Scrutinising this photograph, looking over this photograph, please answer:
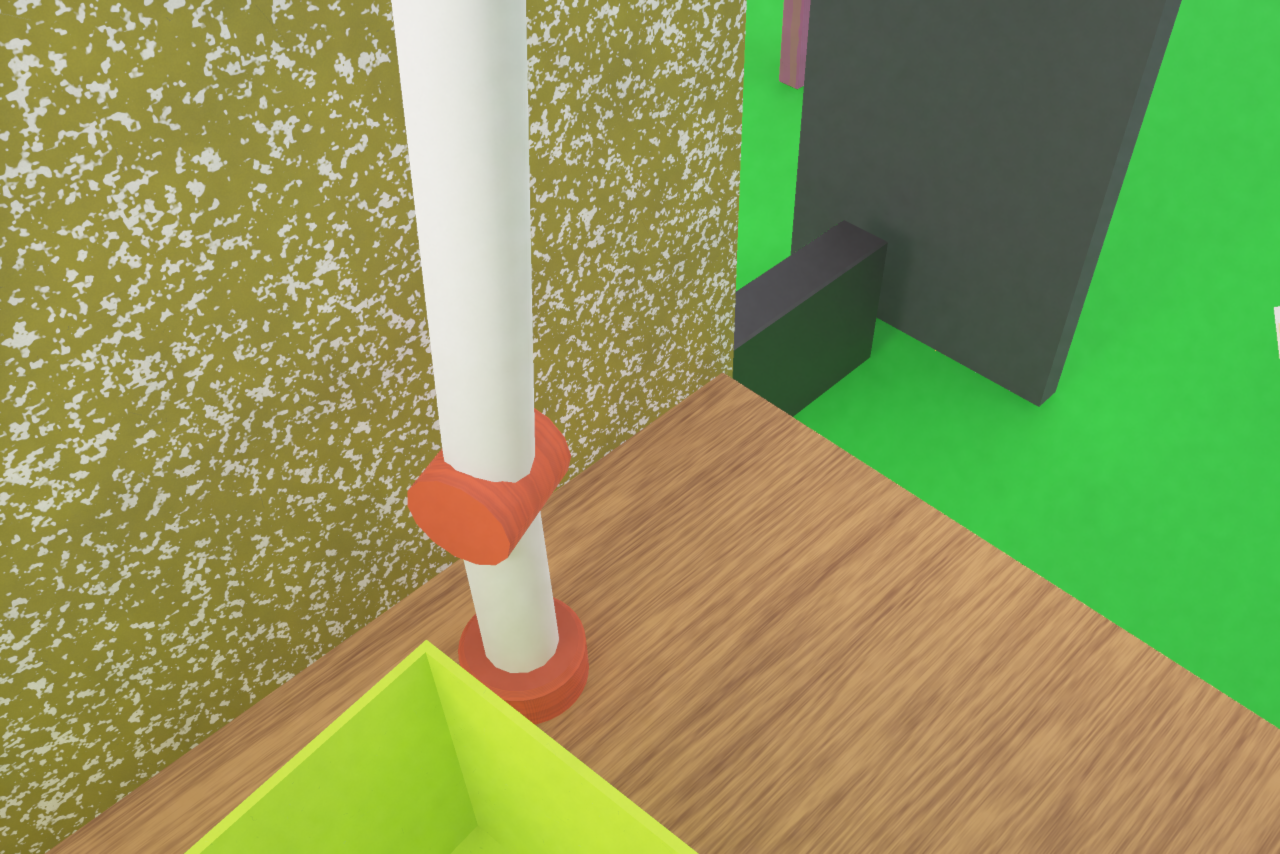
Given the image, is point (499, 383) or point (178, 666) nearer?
point (499, 383)

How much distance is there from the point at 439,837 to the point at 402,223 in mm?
313

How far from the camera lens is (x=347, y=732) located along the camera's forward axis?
0.46 m

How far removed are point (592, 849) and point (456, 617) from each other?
24.3 cm

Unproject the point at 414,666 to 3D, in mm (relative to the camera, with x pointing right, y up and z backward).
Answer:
(-97, -103, -478)

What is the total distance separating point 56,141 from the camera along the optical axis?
0.41 m

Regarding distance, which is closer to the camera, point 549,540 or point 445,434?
point 445,434

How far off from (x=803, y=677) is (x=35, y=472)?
0.42 meters

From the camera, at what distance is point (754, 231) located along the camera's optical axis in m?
2.27

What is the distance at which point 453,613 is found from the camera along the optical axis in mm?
700

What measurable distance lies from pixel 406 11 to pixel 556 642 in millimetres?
385

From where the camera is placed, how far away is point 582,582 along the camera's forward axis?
714 millimetres

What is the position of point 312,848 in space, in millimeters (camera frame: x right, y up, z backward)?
(-142, -182, -480)

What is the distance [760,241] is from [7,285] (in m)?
1.91

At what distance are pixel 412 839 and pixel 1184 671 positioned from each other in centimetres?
45.1

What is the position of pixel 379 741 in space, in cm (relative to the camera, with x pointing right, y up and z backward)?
(-11.4, -13.7, -48.3)

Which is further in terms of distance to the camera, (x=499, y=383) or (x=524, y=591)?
(x=524, y=591)

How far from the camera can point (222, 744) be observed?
64.1 centimetres

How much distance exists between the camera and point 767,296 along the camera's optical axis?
170.9 centimetres

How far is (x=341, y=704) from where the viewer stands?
0.66m

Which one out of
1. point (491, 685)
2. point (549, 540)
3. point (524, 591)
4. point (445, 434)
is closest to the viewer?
point (445, 434)

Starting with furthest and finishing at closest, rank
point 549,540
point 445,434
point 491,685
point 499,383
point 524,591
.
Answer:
1. point 549,540
2. point 491,685
3. point 524,591
4. point 445,434
5. point 499,383

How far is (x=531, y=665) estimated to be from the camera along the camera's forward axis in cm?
62.5
